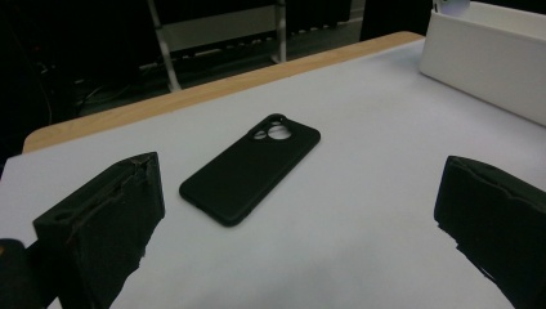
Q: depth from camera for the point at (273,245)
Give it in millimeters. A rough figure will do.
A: 235
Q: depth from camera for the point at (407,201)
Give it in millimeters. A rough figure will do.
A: 265
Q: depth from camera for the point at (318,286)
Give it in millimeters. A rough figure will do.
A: 208
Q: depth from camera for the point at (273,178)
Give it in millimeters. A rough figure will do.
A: 282
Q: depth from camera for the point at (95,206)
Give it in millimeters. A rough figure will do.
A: 61
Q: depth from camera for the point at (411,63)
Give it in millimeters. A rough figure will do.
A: 494
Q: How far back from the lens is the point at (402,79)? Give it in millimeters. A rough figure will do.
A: 452
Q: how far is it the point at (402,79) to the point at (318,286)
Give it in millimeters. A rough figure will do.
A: 373
